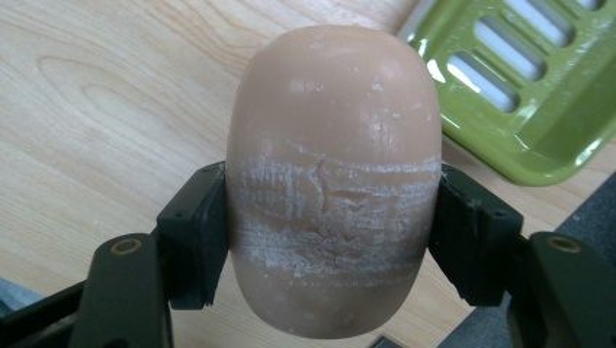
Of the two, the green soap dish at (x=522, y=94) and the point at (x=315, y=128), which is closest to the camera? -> the point at (x=315, y=128)
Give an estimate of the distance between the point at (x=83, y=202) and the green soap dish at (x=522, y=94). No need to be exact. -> approx. 23 centimetres
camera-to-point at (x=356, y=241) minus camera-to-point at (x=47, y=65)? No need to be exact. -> approx. -7 centimetres
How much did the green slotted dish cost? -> I can't tell what the green dish cost from a photo.
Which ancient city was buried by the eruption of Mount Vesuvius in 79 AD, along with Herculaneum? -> Pompeii
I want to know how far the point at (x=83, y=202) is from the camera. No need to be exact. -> approx. 17 centimetres
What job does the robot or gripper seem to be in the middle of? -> It seems to be picking up or moving a bar of soap, perhaps to or from the green dish.
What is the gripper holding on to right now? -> It's holding a tan, cracked bar that looks like soap between its two black jaws.
